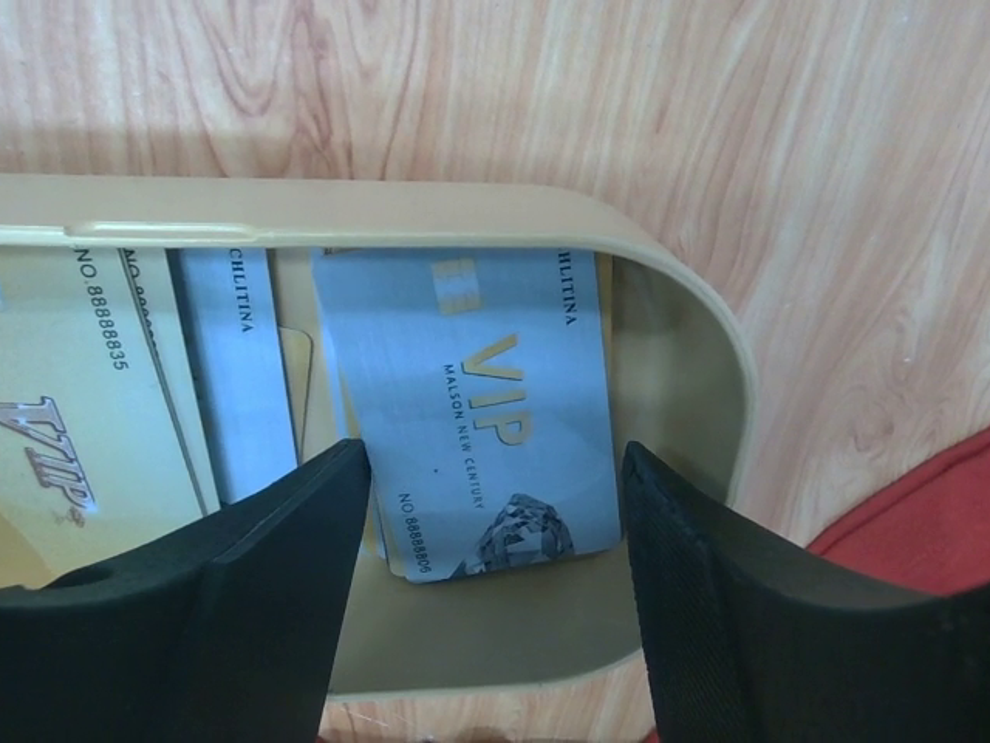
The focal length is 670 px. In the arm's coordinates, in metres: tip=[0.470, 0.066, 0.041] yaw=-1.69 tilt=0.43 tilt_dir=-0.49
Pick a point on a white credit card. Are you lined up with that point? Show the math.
White credit card: at (223, 274)
Spot straight below the gripper: (489, 455)
Offset right in the image ≈ -0.050 m
Offset up in the image ≈ 0.041 m
Image right, in the arm's axes = (cos(yaw), sin(yaw)) = (cos(-1.69), sin(-1.69)) = (-0.119, -0.993)
Image up, in the arm's axes = (-sin(yaw), cos(yaw)) = (0.993, -0.119)
Move = offset right · image right + offset up · image up = -0.050 · (-0.119, -0.993) + 0.041 · (0.993, -0.119) = (0.047, 0.045) m
New position = tip + move = (0.470, 0.066) + (0.047, 0.045) = (0.517, 0.111) m
Length of the move = √(0.047² + 0.045²) = 0.065 m
Lined up (within 0.02 m)? 0.065 ≥ 0.02, so no
